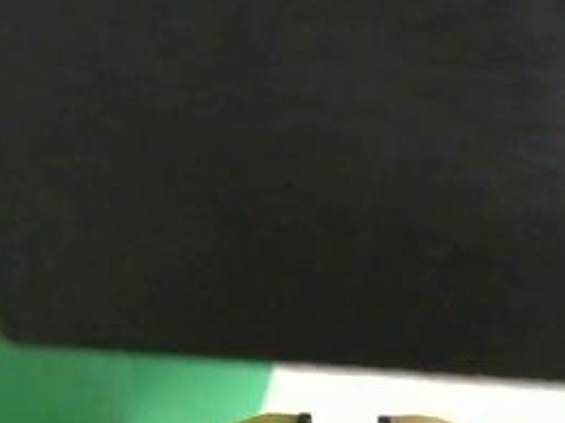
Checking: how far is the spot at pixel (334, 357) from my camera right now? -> 4cm.
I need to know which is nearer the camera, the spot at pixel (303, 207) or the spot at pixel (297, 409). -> The spot at pixel (303, 207).
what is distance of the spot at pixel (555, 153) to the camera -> 3cm.
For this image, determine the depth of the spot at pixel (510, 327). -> 4cm.
